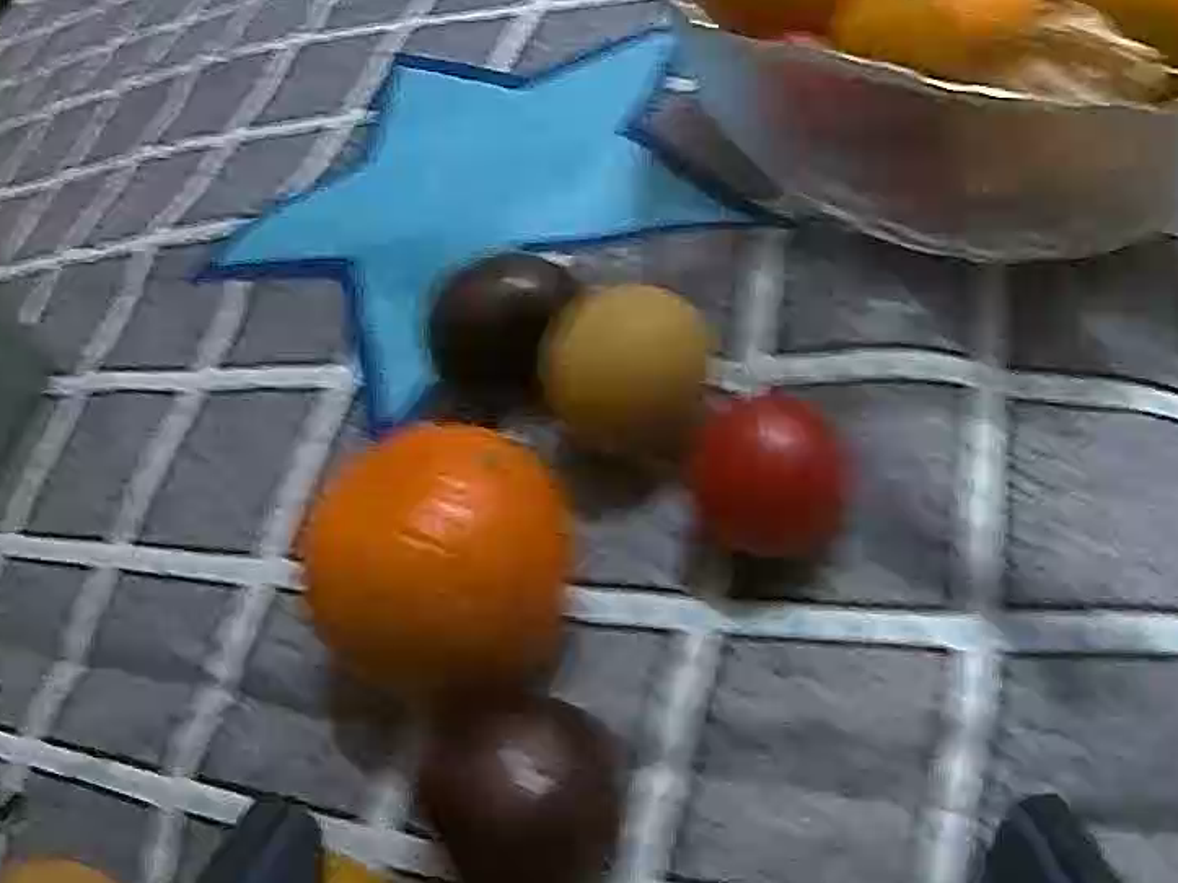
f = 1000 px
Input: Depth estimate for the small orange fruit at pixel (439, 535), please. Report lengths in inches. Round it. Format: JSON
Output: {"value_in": 5}
